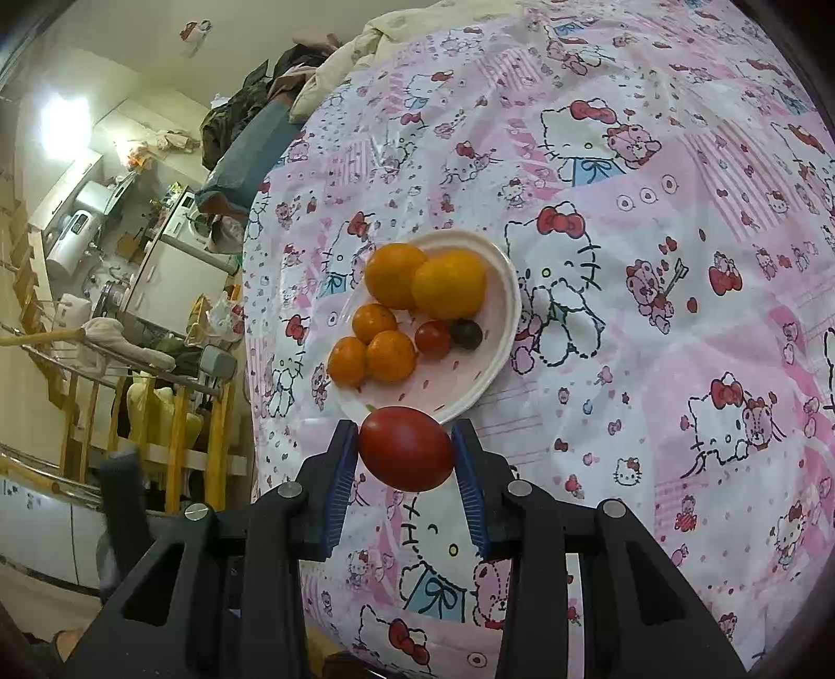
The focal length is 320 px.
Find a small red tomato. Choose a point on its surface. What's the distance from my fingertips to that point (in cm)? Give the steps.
Where the fingertips would meet: pixel (407, 436), depth ≈ 12.9 cm
Small red tomato: pixel (404, 446), depth ≈ 11.0 cm
Ahead = object depth − fingertip depth = 11.0 − 12.9 = -1.9 cm
Right of the fingertips ≈ -0.1 cm
Down from the fingertips ≈ -0.2 cm
Distance = √(ahead² + right² + down²) = √((-1.9)² + (-0.1)² + (-0.2)²) = 1.9 cm
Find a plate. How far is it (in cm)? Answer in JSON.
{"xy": [444, 387], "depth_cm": 25.8}
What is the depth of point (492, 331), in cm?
24.7
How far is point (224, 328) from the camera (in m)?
1.85
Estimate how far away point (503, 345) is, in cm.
21.6
